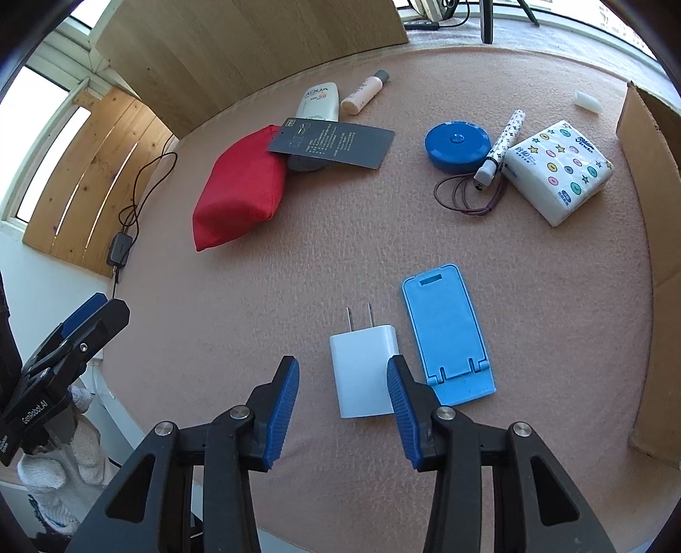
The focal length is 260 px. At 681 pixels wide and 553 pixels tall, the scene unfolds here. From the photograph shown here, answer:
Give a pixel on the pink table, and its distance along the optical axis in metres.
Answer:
[298,264], 0.207 metres

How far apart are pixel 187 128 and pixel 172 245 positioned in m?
0.367

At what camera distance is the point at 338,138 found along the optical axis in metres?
0.199

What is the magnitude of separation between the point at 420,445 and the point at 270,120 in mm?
389

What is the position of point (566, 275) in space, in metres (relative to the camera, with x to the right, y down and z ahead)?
(0.142, -0.012, 0.121)

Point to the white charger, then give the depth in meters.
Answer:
(364,368), 0.132 meters

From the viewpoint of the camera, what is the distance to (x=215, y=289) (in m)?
0.245

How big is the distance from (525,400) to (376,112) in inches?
10.88

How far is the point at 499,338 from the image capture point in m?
0.134

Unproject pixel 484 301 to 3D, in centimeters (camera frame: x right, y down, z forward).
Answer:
(8.6, 0.4, 14.3)

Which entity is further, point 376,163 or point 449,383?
point 376,163

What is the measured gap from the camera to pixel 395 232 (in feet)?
0.586

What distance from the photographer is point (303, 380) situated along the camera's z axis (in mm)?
180

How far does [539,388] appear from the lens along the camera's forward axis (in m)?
0.115

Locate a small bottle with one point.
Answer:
[364, 92]

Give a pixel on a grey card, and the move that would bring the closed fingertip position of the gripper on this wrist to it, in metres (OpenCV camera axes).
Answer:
[336, 143], offset (-0.006, -0.167, 0.069)

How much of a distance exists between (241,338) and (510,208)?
0.768ft

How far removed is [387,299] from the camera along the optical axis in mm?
170

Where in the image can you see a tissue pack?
[558, 170]

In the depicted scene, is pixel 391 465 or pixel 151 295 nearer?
pixel 391 465

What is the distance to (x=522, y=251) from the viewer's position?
0.138m

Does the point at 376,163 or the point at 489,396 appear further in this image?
the point at 376,163

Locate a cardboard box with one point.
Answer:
(656,170)
